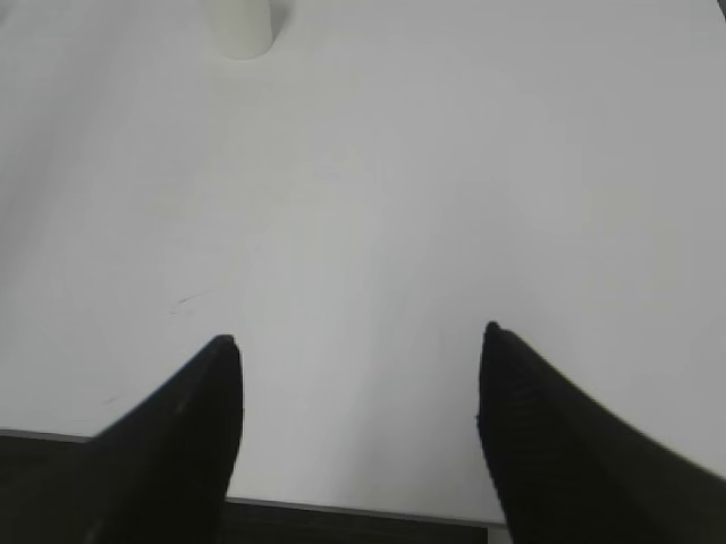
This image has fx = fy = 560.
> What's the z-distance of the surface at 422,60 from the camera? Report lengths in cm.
51.9
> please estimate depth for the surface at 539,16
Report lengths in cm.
55.2
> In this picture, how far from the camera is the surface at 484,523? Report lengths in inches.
11.8
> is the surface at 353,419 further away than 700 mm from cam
Nope.
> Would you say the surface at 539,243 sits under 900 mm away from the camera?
Yep.
